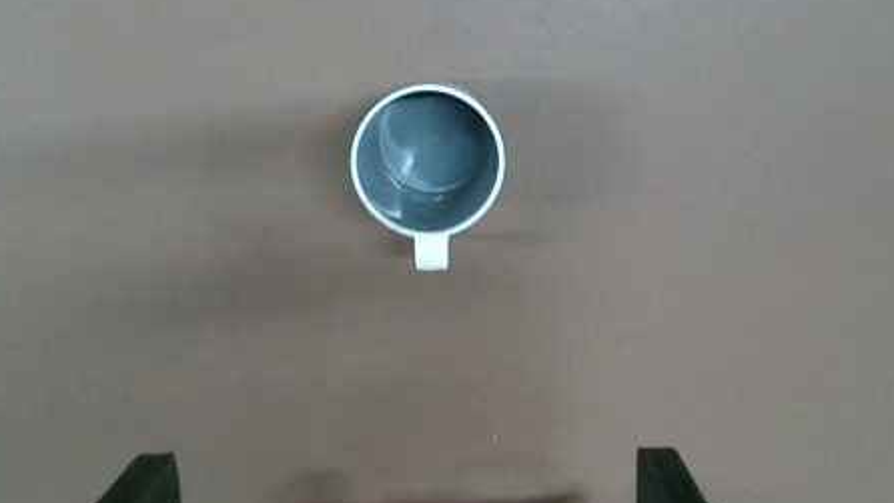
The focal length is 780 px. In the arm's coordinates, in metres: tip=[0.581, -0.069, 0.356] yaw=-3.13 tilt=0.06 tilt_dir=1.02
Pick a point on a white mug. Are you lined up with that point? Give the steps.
White mug: at (425, 147)
Where the gripper would land: (453, 187)
Gap right in the image ≈ -0.019 m
Gap up in the image ≈ 0.025 m
Image right, in the arm's axes = (cos(yaw), sin(yaw)) = (cos(-3.13), sin(-3.13)) = (-1.000, -0.012)
Image up, in the arm's axes = (-sin(yaw), cos(yaw)) = (0.012, -1.000)
Move = gap right × image right + gap up × image up = -0.019 × (-1.000, -0.012) + 0.025 × (0.012, -1.000) = (0.019, -0.025) m
Goal = tip + move = (0.581, -0.069) + (0.019, -0.025) = (0.600, -0.094) m
Distance to move = √(0.019² + (-0.025)²) = 0.031 m
Lined up (within 0.02 m)? 0.031 ≥ 0.02, so no
